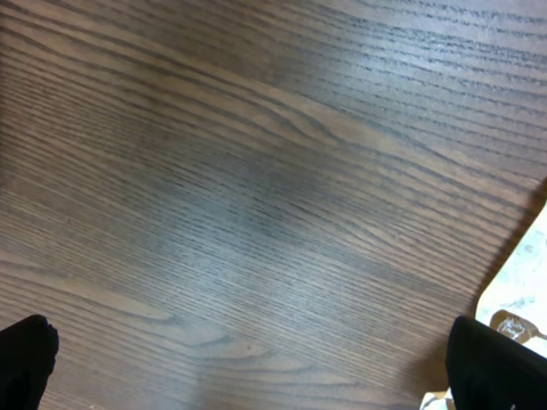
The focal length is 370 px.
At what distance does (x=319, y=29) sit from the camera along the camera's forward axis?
175 mm

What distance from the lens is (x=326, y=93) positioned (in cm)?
18.5

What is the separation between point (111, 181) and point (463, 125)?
190mm

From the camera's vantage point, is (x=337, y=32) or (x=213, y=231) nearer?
(x=337, y=32)

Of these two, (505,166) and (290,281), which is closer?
(505,166)

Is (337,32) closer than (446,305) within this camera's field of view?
Yes

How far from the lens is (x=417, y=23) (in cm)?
17.1

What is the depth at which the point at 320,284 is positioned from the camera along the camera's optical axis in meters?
0.225

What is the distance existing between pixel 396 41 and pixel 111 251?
19.8cm

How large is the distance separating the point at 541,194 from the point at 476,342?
5.88 inches

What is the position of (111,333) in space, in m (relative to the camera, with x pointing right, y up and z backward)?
(-0.115, -0.091, -0.252)

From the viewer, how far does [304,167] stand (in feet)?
0.655

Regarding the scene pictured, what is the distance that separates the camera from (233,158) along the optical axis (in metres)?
0.201

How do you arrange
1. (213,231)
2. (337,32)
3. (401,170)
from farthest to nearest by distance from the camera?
(213,231) → (401,170) → (337,32)

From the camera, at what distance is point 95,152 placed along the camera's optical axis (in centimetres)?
20.5

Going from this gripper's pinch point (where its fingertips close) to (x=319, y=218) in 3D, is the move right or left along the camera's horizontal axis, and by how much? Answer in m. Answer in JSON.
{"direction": "right", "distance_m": 0.033}

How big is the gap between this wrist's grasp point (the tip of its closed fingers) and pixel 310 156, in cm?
12.1

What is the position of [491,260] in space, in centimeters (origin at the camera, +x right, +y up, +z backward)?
(11.9, -3.0, -21.0)

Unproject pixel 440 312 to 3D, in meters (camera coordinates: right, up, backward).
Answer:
(0.098, -0.064, -0.225)

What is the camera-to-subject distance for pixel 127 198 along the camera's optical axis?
21.4 cm

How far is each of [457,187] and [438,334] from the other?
0.307 feet

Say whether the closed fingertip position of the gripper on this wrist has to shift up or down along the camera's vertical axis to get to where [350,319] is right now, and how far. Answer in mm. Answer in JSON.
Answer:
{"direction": "down", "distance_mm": 37}

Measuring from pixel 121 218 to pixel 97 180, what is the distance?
2.6 cm

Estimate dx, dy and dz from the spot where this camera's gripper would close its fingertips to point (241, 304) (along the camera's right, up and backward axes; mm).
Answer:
(-13, -29, -140)

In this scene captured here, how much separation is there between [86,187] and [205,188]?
0.242ft

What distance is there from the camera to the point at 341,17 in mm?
173

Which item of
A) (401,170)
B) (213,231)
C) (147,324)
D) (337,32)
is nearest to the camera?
(337,32)
